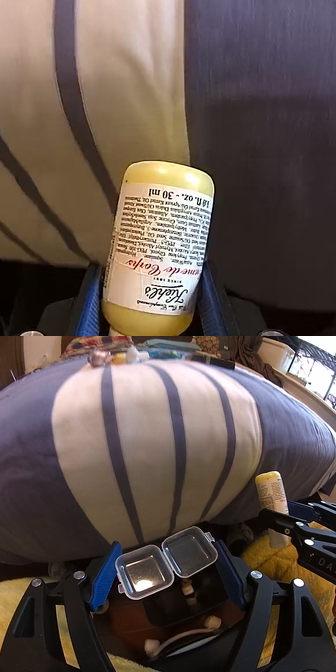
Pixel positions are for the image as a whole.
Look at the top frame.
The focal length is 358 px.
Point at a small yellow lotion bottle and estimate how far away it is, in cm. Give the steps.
Pixel: (160, 257)
Edge pixels: (103, 276), (195, 294)
Size in the image = √((195 − 103)² + (294 − 276)²) = 94 px
Actual size ≈ 3.0 cm
Depth = focal length × actual size ÷ size in the image = 358 × 3.0 ÷ 94 = 11.4 cm
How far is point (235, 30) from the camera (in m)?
0.112
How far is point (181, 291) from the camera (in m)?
0.105
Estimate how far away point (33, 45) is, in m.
0.134
